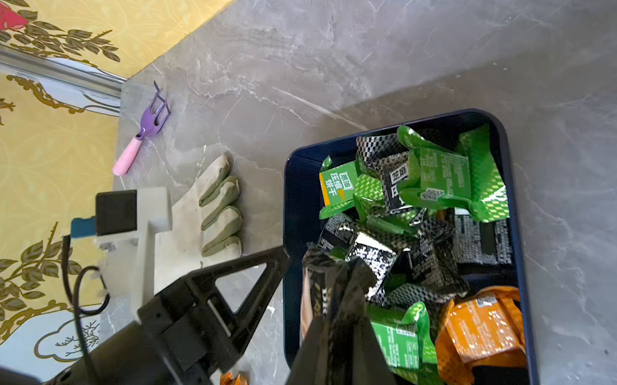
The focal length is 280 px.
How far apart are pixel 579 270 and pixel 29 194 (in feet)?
2.982

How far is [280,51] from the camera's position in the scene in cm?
37.6

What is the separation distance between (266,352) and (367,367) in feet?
1.020

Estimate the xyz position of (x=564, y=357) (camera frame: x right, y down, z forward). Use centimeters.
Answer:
(17.1, 10.2, 18.1)

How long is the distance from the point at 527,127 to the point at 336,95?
0.185 meters

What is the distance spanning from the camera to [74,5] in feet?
1.663

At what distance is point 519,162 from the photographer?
7.91 inches

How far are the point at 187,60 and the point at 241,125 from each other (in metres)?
0.228

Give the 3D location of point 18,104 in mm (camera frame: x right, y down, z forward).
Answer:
(-625, -182, 646)

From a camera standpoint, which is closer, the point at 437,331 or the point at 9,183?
the point at 437,331

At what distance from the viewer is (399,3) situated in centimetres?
27.1

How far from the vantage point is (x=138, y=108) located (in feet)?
2.127

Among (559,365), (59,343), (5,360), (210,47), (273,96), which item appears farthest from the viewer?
(59,343)

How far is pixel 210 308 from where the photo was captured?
0.676 ft

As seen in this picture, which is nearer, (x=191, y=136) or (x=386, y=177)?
(x=386, y=177)

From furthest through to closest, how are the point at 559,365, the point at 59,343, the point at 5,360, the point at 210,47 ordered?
the point at 59,343, the point at 5,360, the point at 210,47, the point at 559,365

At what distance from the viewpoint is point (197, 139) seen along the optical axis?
1.586 ft

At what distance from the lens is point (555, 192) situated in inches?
7.34

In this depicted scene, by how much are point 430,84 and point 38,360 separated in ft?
2.850

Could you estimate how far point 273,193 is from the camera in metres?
0.362

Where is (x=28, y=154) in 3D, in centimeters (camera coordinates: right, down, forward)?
(-60.3, -8.0, 65.2)

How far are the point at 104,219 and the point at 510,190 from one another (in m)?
0.284

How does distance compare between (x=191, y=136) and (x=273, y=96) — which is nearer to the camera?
(x=273, y=96)
